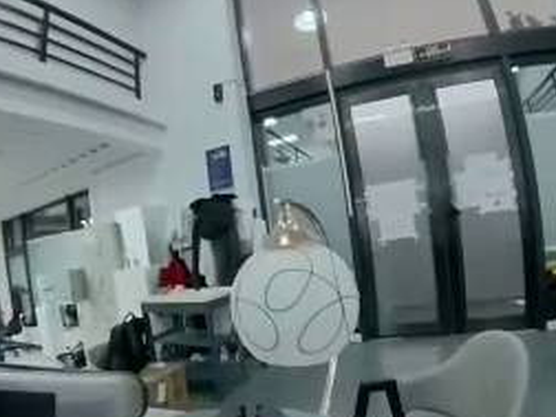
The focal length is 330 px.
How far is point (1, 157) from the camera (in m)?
3.307
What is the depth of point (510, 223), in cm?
249.5
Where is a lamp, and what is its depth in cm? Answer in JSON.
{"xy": [292, 294], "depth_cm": 28.3}
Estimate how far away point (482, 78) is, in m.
2.483
